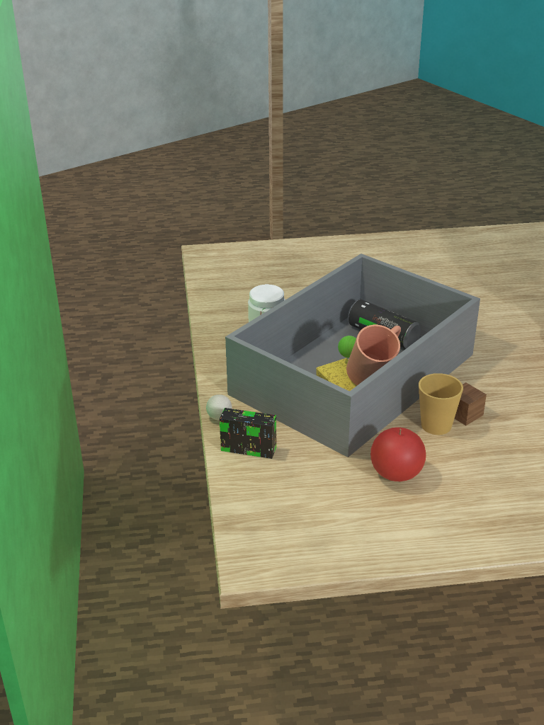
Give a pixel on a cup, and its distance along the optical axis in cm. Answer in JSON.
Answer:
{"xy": [438, 402], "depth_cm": 153.5}

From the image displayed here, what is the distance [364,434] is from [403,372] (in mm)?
122

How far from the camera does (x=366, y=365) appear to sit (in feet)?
5.193

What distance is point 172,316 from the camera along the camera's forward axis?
3.087 m

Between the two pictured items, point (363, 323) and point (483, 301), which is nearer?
point (363, 323)

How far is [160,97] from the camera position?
415.4cm

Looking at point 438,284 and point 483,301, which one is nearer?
point 438,284

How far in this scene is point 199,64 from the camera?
4.190 m

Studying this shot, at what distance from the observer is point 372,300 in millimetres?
1867

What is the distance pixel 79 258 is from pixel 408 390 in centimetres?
204.7

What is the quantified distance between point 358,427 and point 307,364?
0.251 metres

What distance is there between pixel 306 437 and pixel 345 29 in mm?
3445

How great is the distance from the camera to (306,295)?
1.735 m

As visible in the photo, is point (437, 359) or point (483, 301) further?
point (483, 301)

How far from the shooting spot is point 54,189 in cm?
389.0

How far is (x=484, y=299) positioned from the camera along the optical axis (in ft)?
6.358

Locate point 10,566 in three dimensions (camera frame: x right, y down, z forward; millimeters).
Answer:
(-364, 284, 1346)

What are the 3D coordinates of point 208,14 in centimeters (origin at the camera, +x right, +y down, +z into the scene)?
(-26.9, -147.5, 410.3)

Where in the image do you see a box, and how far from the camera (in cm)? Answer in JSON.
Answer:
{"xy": [248, 432], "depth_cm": 151.8}
